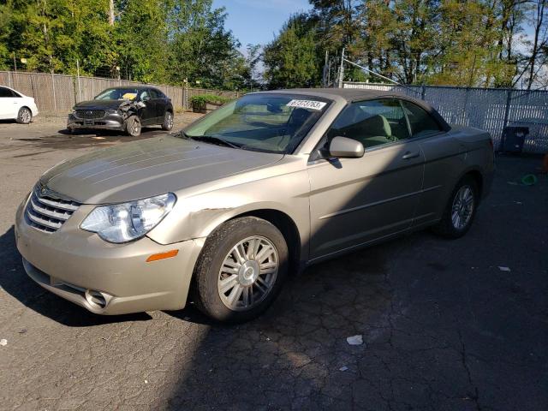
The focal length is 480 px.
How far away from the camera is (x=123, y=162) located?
3.56m

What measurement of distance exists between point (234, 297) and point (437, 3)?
36.4 m

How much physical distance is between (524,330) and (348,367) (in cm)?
142

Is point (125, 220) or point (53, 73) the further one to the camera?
point (53, 73)

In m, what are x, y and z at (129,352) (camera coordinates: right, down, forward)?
(-0.89, 0.91, 2.94)

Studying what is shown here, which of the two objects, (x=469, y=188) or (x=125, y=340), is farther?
(x=469, y=188)

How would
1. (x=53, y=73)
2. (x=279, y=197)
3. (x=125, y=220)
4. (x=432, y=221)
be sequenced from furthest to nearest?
1. (x=53, y=73)
2. (x=432, y=221)
3. (x=279, y=197)
4. (x=125, y=220)

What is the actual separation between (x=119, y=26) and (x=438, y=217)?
30.7 metres

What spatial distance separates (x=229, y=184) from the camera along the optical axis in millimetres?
3133

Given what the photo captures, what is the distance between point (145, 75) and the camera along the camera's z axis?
32906 mm

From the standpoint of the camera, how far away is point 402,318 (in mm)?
3486

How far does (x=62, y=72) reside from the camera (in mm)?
28922

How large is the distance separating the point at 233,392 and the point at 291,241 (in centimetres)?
129

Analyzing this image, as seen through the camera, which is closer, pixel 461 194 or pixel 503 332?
pixel 503 332

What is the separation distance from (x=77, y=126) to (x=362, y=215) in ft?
42.5

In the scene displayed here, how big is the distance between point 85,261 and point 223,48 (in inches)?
1999

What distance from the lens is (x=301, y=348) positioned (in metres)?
3.07

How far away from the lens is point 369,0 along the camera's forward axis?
33.9 meters

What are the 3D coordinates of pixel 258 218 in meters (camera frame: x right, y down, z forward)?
(-0.11, 0.09, 3.29)

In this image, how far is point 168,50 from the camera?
144 feet

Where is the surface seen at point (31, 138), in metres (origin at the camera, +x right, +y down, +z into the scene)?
(-7.12, -1.97, 13.98)

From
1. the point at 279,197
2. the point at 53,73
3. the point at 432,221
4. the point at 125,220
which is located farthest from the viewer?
the point at 53,73

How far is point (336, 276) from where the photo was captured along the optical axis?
13.9 feet
